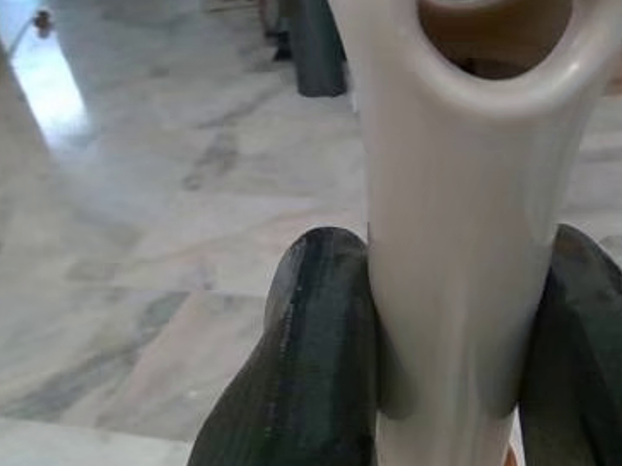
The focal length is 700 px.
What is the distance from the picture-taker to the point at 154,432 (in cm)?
102.0

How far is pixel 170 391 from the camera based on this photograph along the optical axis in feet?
3.535

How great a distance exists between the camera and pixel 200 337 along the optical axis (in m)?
1.162

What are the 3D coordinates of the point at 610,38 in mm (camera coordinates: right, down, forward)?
(27, -17, 60)

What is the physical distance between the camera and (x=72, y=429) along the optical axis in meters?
1.048

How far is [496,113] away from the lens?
0.059m

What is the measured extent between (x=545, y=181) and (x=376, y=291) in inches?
0.94

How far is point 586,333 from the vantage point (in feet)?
0.237

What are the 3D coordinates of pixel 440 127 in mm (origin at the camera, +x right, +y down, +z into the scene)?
(11, -9, 61)

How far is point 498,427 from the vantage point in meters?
0.093

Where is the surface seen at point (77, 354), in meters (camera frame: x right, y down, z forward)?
(-0.370, 0.195, 1.169)

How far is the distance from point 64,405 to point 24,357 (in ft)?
0.466

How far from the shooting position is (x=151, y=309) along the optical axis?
1.229 metres

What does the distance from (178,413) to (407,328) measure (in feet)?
3.334

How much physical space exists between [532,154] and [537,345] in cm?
3.0

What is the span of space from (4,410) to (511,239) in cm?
115.9

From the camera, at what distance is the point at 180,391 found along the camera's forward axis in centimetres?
107.5
